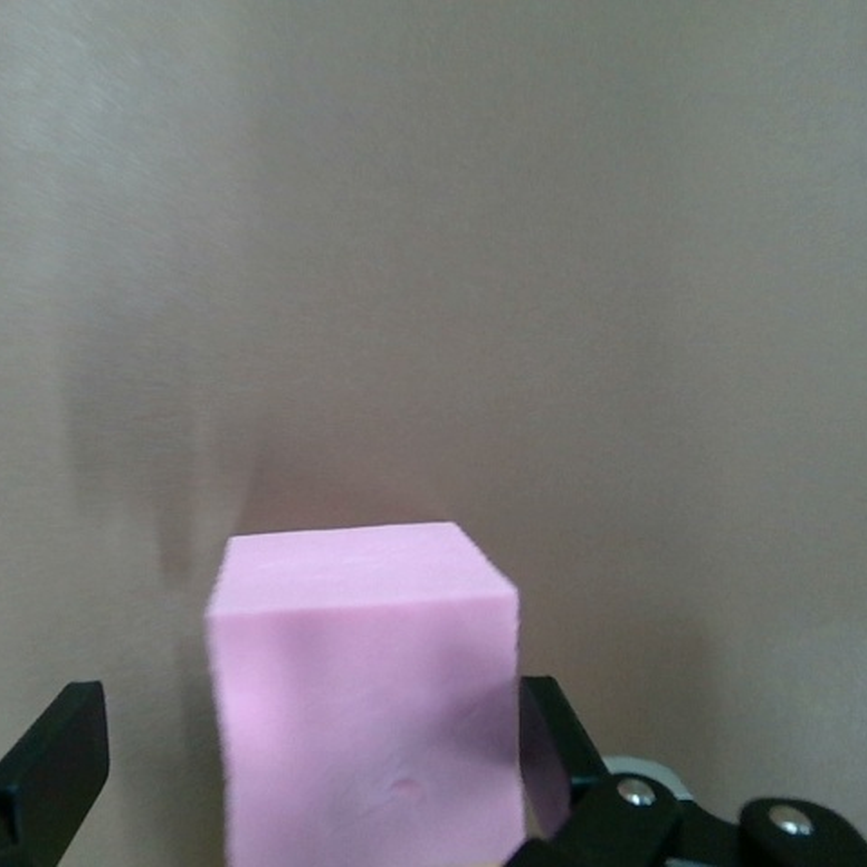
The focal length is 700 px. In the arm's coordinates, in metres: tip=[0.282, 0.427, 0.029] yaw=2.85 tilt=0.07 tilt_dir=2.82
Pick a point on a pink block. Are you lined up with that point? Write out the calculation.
Pink block: pixel (364, 641)
Spot straight below the gripper: (312, 690)
Error right in the picture ≈ 0.011 m
Error up in the picture ≈ 0.022 m
Picture right, in the arm's axes = (cos(yaw), sin(yaw)) = (cos(2.85), sin(2.85)) = (-0.958, 0.287)
Picture up, in the arm's axes = (-sin(yaw), cos(yaw)) = (-0.287, -0.958)
Move = error right × picture right + error up × picture up = 0.011 × (-0.958, 0.287) + 0.022 × (-0.287, -0.958) = (-0.017, -0.018) m
Goal = tip + move = (0.282, 0.427) + (-0.017, -0.018) = (0.265, 0.409) m
Length of the move = √((-0.017)² + (-0.018)²) = 0.025 m
Lined up (within 0.02 m)? 0.025 ≥ 0.02, so no
